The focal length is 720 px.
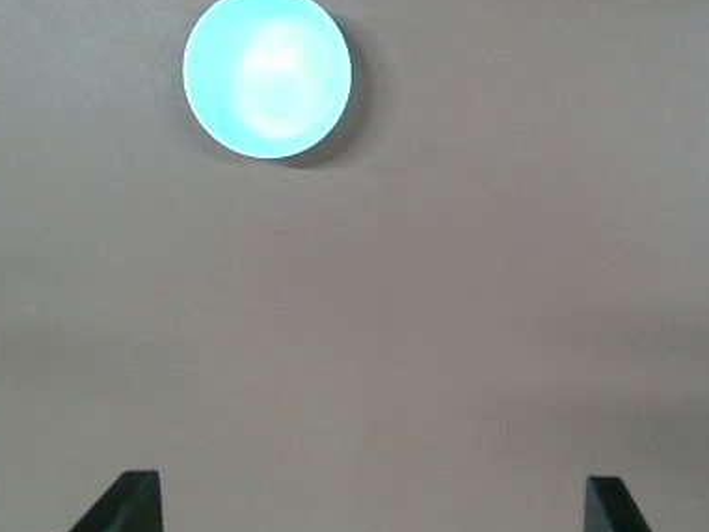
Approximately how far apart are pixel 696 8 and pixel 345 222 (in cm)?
31.3

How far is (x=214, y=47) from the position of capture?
527 mm

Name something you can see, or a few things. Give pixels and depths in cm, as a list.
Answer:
- blue bowl (268, 71): 54.7 cm

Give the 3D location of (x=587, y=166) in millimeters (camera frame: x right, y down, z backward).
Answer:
(179, -77, -537)

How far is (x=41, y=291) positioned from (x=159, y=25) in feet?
0.768

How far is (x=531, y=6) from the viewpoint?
52.2cm

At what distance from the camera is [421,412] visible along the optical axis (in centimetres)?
58.8

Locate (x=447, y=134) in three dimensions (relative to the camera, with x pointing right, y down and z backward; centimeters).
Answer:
(7.2, -10.1, -54.7)

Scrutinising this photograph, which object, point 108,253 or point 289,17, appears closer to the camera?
point 289,17

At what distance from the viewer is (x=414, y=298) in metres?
0.572

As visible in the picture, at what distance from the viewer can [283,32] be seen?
1.766 feet

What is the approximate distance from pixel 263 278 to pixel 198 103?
145 millimetres

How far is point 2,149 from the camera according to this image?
593 millimetres

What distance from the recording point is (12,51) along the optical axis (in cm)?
57.8

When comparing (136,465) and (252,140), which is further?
(136,465)

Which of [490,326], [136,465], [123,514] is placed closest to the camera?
[123,514]

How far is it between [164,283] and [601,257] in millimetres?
348

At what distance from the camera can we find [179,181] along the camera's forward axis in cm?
58.0
